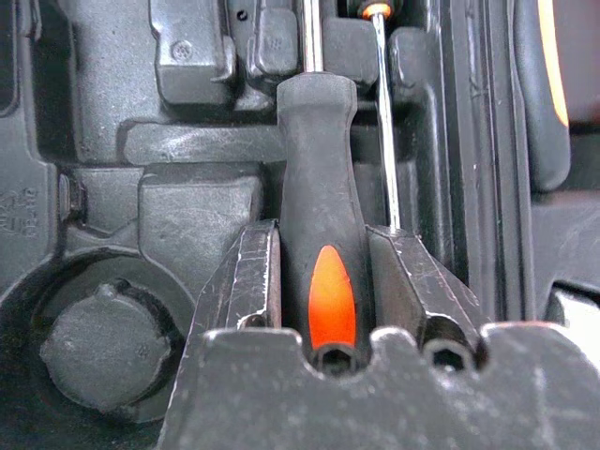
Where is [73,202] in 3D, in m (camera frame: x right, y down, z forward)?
(-0.060, -0.006, 0.100)

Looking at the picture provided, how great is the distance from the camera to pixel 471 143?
10.5 centimetres

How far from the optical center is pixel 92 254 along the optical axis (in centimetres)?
9.8

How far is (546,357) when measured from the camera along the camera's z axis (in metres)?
0.047

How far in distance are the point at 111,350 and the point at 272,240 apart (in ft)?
0.174

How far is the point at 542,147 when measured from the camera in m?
0.109

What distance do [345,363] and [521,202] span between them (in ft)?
0.241

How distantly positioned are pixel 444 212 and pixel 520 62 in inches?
1.99

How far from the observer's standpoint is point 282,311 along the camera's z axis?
0.278ft

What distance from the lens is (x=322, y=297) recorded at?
7.9 cm

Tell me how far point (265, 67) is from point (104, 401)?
9.8 centimetres

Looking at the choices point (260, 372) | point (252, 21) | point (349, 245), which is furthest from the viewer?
point (252, 21)

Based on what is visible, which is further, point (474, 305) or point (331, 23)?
point (331, 23)

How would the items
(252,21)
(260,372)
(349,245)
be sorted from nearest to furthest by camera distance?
(260,372)
(349,245)
(252,21)

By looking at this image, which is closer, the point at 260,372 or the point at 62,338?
the point at 260,372

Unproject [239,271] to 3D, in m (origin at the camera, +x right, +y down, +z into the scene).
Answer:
(-0.010, 0.009, 0.069)

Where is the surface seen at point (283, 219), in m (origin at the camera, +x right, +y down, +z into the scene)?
(-0.003, -0.001, 0.091)

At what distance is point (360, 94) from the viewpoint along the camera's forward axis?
0.366 ft

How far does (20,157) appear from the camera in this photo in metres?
0.097

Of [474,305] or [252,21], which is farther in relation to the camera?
[252,21]

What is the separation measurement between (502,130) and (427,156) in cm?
2.2

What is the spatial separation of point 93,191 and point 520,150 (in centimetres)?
12.2

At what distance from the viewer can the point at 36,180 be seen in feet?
0.319
